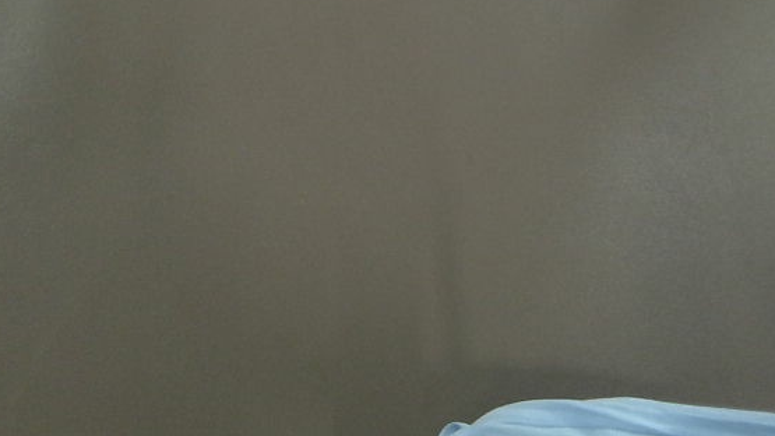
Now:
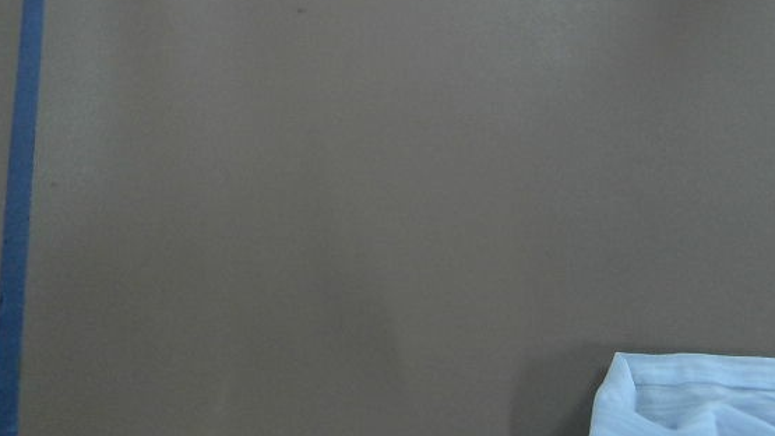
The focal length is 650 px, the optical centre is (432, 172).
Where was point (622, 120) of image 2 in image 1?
[570, 65]
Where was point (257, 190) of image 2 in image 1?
[165, 87]
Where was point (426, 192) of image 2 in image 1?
[342, 111]
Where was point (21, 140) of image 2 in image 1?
out of view
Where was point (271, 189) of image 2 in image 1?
[179, 87]
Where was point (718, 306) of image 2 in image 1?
[642, 271]
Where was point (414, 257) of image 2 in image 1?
[314, 175]
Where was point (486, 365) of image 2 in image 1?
[369, 296]
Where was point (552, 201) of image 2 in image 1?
[476, 138]
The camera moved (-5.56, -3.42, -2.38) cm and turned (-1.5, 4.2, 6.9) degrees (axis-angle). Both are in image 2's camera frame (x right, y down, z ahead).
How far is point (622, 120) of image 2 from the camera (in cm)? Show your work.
In image 1: (570, 65)
Lens distortion: small
Without the rotation = (570, 65) rotated by (1.5, -4.2, -6.9) degrees = (507, 36)
Parallax in x = 507 - 622 = -115 px
Pixels from centre = 507 - 432 = 75 px
Depth = (focal length * move right - pixels from centre * move ahead) / parallax = (650 * (-5.56) - 75 * (-2.38)) / (-115) = (-3614 - (-178.5)) / (-115) = -3435.5 / (-115) = 29.9 cm
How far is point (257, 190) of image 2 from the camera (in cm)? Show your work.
In image 1: (165, 87)
Lens distortion: small
Without the rotation = (165, 87) rotated by (1.5, -4.2, -6.9) degrees = (97, 103)
Parallax in x = 97 - 257 = -160 px
Pixels from centre = 97 - 432 = -335 px
Depth = (focal length * move right - pixels from centre * move ahead) / parallax = (650 * (-5.56) - (-335) * (-2.38)) / (-160) = (-3614 - 797.3) / (-160) = -4411.3 / (-160) = 27.6 cm
